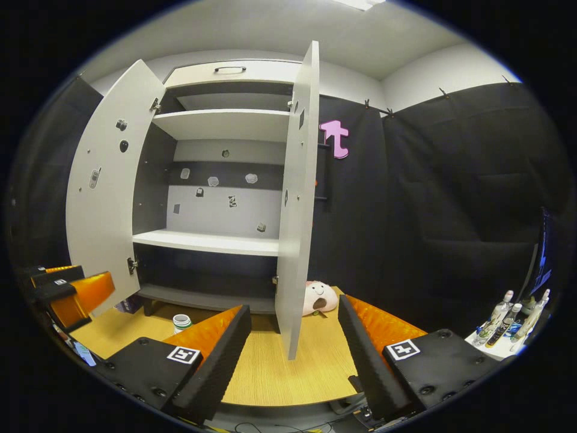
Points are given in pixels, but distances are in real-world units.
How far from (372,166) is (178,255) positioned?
1.24 m

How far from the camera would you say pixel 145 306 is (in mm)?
488

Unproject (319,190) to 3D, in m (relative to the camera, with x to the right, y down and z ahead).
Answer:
(0.173, -0.162, 1.054)

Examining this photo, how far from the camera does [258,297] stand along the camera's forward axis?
632mm

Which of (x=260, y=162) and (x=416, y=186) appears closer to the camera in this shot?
(x=260, y=162)

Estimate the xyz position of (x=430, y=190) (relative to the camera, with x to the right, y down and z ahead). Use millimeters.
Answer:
(811, -176, 879)

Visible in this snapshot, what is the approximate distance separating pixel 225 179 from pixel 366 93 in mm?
1403

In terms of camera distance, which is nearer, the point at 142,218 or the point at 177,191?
the point at 142,218

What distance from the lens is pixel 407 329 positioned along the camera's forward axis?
77mm

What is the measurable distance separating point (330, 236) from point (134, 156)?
1017 millimetres

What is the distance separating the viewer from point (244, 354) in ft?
1.43

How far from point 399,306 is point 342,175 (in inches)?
39.77

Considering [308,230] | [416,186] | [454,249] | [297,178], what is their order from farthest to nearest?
[416,186]
[454,249]
[297,178]
[308,230]

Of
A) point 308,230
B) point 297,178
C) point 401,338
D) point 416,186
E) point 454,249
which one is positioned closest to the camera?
point 401,338

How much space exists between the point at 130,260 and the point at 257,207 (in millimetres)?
548

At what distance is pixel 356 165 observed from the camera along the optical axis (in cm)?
109.9

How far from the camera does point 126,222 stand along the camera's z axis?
423 millimetres

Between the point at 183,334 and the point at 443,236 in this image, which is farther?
the point at 443,236

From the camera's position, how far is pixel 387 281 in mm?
1068

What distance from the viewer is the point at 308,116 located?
0.27 metres

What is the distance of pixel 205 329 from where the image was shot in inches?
3.78

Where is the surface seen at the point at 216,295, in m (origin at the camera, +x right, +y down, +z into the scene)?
(-0.257, 0.318, 0.599)

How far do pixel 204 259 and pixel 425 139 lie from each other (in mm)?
1443
